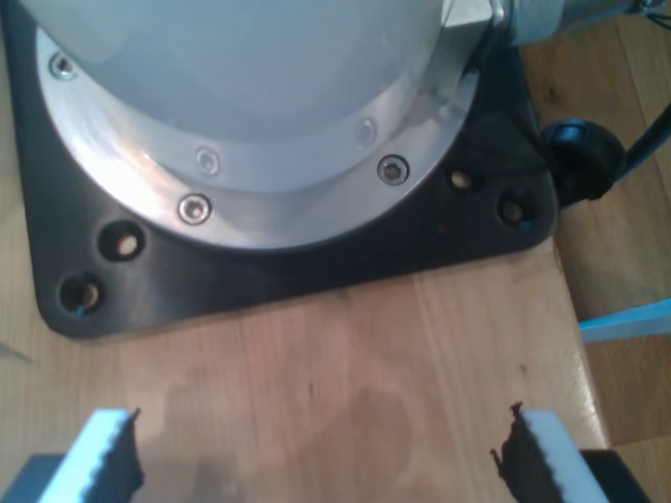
> Of the spot at (209, 16) and the black base plate at (316, 262), which lies nearer to the camera?
The spot at (209, 16)
> Tell me the distance from the viewpoint to the spot at (490, 118).
17.2 centimeters
> Estimate depth: the spot at (94, 355).
17.7 centimeters
> What's the depth to the spot at (148, 203)?
16.4 centimeters
> Under 13 centimeters from the camera, the spot at (202, 305)? (Y/N)
N
> In this picture, how far from the camera is the spot at (372, 343)?
18.0 centimeters
